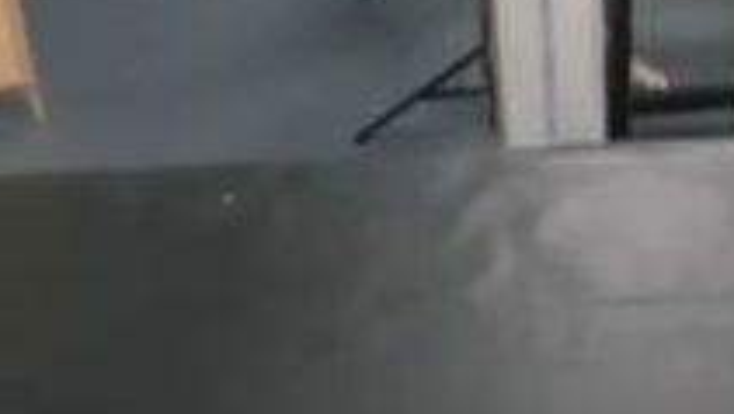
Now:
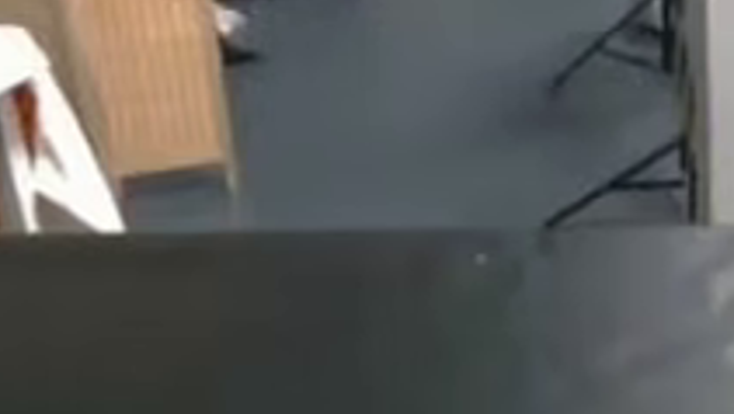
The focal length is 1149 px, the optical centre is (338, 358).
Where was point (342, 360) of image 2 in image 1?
[76, 318]
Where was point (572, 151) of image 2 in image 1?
[383, 59]
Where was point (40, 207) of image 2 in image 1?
out of view
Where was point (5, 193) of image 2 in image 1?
out of view
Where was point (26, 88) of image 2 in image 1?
out of view
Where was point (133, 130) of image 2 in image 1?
out of view
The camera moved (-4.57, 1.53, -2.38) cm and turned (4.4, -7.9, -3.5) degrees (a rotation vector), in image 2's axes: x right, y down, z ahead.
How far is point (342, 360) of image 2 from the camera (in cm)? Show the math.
Match in image 1: (76, 318)
Lens distortion: small
Without the rotation = (76, 318) rotated by (-4.4, 7.9, 3.5) degrees = (239, 395)
Disparity in x = 239 - 342 = -103 px
Pixels from centre = 239 - 338 = -99 px
Depth = (focal length × move right - pixels from centre × move ahead) / disparity = (1149 × (-4.57) - (-99) × (-2.38)) / (-103) = (-5250.93 - 235.62) / (-103) = -5486.55 / (-103) = 53.3 cm
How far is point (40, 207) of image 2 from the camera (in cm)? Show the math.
Match in image 1: out of view, so can't triangulate
Estimated depth ≈ 137.2 cm
